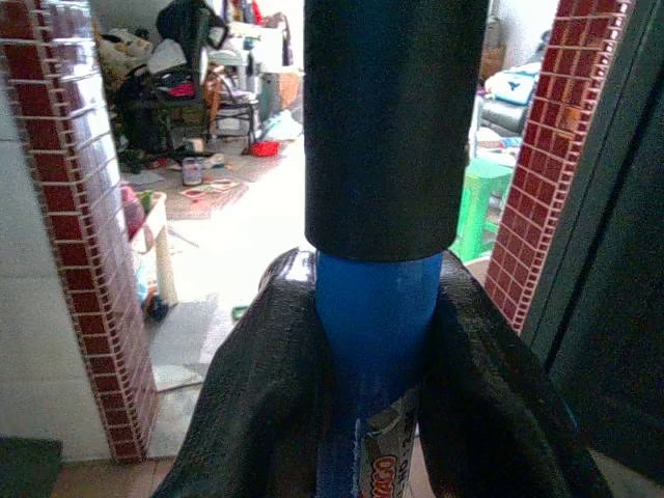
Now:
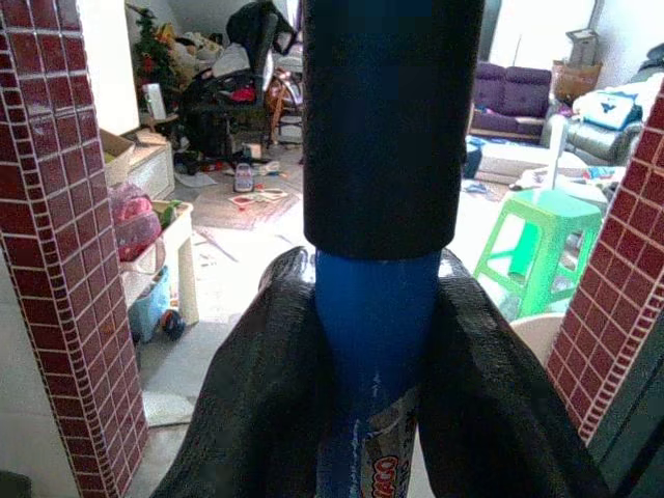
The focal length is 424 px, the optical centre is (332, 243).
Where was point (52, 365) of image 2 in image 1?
[87, 329]
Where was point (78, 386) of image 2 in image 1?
[111, 345]
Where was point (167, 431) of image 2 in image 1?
[173, 393]
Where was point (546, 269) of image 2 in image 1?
[476, 224]
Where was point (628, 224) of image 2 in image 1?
[531, 170]
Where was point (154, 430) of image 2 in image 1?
[161, 393]
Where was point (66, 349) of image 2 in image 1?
[101, 312]
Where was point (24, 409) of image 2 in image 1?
[57, 375]
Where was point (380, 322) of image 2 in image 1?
on the gripper
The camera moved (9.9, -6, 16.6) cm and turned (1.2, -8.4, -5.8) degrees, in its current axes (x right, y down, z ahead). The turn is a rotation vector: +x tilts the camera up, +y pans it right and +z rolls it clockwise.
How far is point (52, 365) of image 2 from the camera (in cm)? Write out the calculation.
Match in image 1: (87, 329)
Lens distortion: small
Without the rotation = (87, 329) rotated by (-1.2, 8.4, 5.8) degrees = (156, 311)
Shift in x = 156 - 52 = 104 px
Pixels from centre = 156 - 332 = -176 px
Depth = (focal length * move right - pixels from centre * move ahead) / shift = (424 * 9.9 - (-176) * 16.6) / 104 = (4197.6 - (-2921.6)) / 104 = 7119.2 / 104 = 68.5 cm
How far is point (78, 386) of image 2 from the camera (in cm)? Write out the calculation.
Match in image 1: (111, 345)
Lens distortion: small
Without the rotation = (111, 345) rotated by (-1.2, 8.4, 5.8) degrees = (175, 329)
Shift in x = 175 - 78 = 97 px
Pixels from centre = 175 - 332 = -157 px
Depth = (focal length * move right - pixels from centre * move ahead) / shift = (424 * 9.9 - (-157) * 16.6) / 97 = (4197.6 - (-2606.2)) / 97 = 6803.8 / 97 = 70.1 cm
